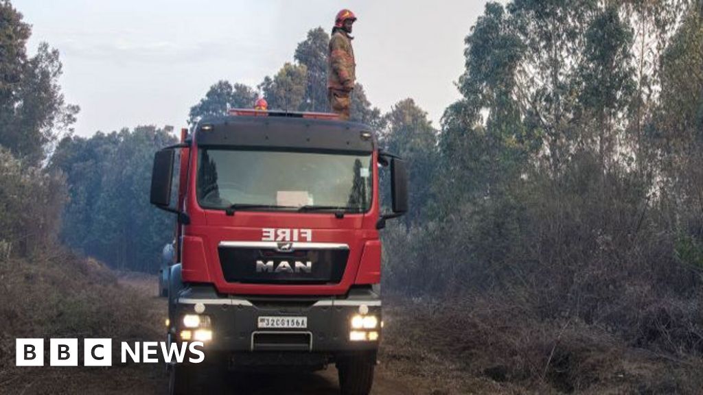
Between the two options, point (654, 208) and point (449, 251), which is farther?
point (449, 251)

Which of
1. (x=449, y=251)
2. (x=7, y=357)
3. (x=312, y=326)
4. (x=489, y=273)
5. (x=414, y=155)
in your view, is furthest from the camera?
(x=414, y=155)

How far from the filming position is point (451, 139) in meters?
30.4

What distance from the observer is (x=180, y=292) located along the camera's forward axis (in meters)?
8.59

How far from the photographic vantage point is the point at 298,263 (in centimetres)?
854

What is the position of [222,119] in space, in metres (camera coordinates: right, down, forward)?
(-1.48, -0.89, 8.98)

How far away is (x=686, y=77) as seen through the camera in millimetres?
17438

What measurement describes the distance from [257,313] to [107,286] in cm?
2618

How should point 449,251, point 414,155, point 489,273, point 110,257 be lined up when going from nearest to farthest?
1. point 489,273
2. point 449,251
3. point 414,155
4. point 110,257

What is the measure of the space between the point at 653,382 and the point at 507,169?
16166mm

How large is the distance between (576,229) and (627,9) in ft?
48.4

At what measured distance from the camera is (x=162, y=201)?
8812 millimetres

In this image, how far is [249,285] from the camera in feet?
27.7

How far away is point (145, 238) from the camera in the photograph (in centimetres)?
7050

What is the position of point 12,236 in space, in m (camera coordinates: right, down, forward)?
(-11.99, 1.37, 27.67)

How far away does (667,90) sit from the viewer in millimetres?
17891

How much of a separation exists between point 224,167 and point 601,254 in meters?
7.14

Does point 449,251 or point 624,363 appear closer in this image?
point 624,363

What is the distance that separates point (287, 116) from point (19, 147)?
3449 centimetres

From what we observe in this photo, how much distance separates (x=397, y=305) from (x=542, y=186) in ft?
31.4

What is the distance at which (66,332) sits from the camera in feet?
48.0

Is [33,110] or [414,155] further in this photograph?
[414,155]

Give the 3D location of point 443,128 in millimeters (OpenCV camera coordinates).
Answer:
(3621, -2726, 30953)
